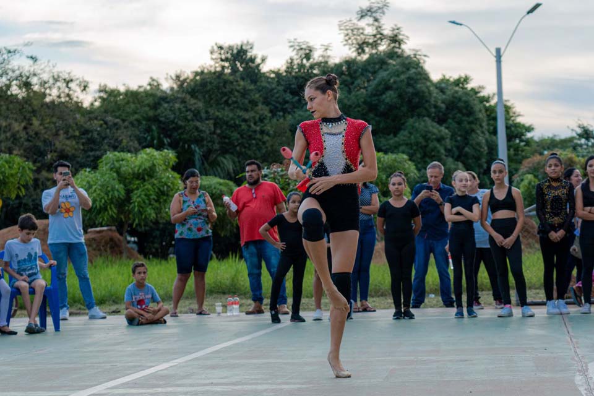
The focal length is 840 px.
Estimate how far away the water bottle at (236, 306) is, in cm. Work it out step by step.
Edges: (236, 295), (236, 314)
True size ≈ 29.2 cm
Size in the image = 314 − 295 = 19 px
Depth = focal length × true size ÷ size in the image = 840 × 29.2 ÷ 19 = 1290.9 cm
